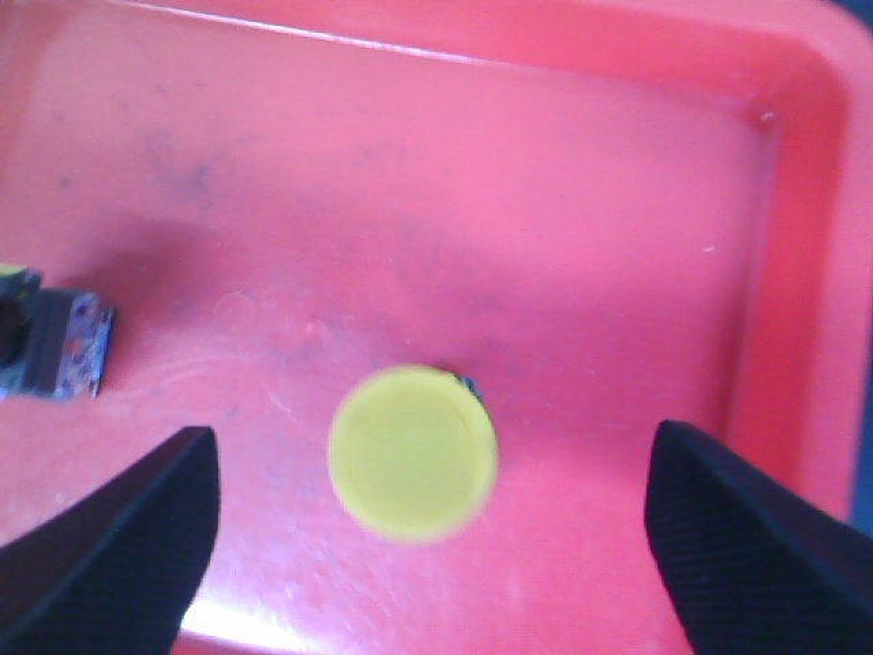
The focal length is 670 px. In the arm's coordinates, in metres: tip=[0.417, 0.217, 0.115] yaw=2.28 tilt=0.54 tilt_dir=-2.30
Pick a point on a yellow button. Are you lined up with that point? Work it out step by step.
Yellow button: pixel (413, 444)
Going straight down, the gripper lands at: (442, 462)
Offset right in the picture ≈ -0.007 m
Offset up in the picture ≈ 0.004 m
Picture right, in the arm's axes = (cos(yaw), sin(yaw)) = (cos(2.28), sin(2.28)) = (-0.651, 0.759)
Picture up, in the arm's axes = (-sin(yaw), cos(yaw)) = (-0.759, -0.651)
Move = offset right × picture right + offset up × picture up = -0.007 × (-0.651, 0.759) + 0.004 × (-0.759, -0.651) = (0.002, -0.008) m
New position = tip + move = (0.417, 0.217) + (0.002, -0.008) = (0.419, 0.209) m
Distance to move = √(0.002² + (-0.008)²) = 0.008 m
Lined up (within 0.02 m)? 0.008 < 0.02, so yes
